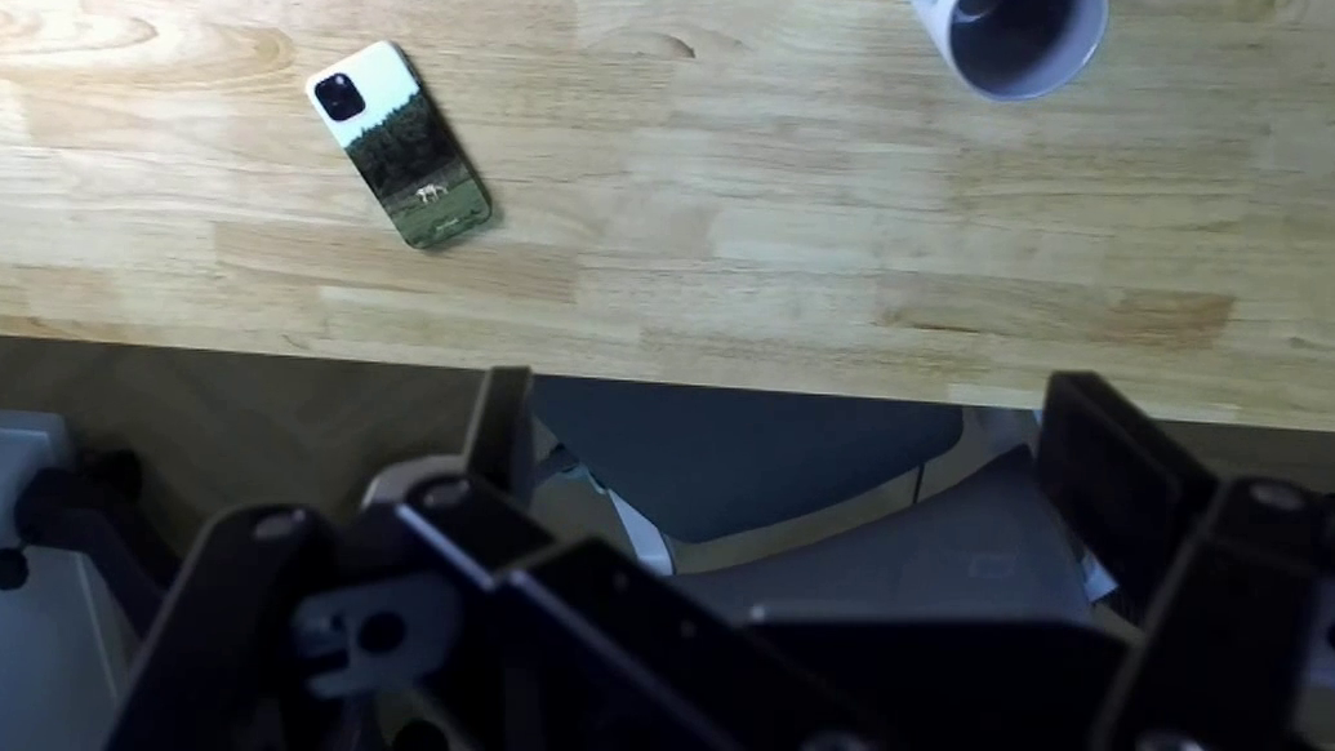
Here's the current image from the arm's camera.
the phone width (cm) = 7
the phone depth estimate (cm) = 67
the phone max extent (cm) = 15
